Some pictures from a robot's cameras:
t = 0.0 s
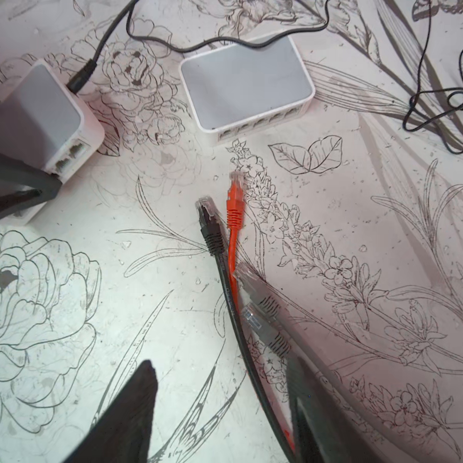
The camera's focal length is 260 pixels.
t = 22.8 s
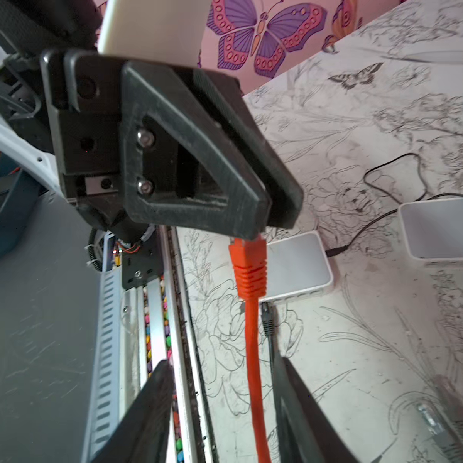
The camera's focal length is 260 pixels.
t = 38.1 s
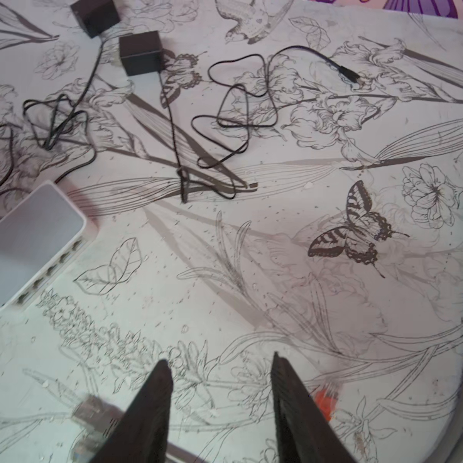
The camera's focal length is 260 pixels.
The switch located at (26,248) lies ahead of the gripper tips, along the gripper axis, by 13.9cm.
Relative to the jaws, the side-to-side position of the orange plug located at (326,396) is 8.3cm to the right.
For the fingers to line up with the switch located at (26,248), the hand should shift 17.0cm to the left.
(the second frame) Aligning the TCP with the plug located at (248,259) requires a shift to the right.
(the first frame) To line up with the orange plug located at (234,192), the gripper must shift right.
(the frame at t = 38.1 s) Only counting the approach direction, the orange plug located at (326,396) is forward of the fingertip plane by 6.1cm.
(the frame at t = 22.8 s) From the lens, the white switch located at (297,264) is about 30.9cm away.
